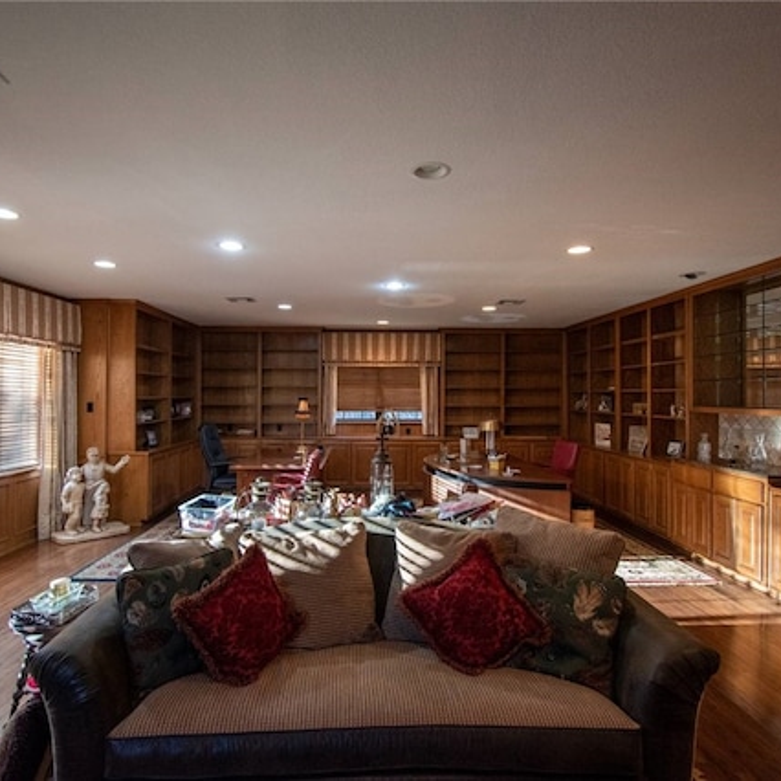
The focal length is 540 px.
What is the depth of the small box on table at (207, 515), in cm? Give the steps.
Edge pixels: (178, 511), (233, 511)
Physical span ~ 34.0 cm
Apparent span = 233 - 178 = 55 px
Depth = focal length * physical span / apparent span = 540 * 34.0 / 55 = 333.8 cm
